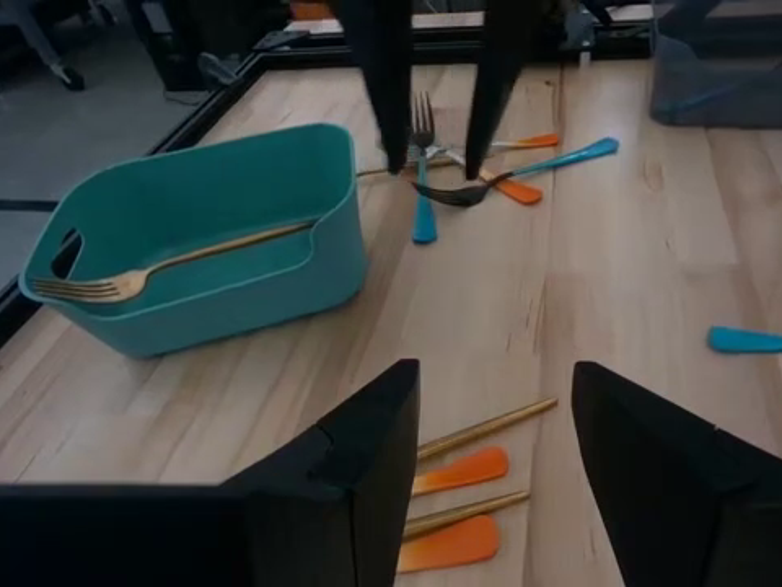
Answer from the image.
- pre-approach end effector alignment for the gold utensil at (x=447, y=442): Left: 1.6 centimeters; down: 11.8 centimeters
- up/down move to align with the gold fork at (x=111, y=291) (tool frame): Down: 5.4 centimeters
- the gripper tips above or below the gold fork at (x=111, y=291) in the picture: Below
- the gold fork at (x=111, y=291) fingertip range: 32.2 centimeters
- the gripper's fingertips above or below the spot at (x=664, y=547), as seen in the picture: Above
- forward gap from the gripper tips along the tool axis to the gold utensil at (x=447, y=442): 14.8 centimeters
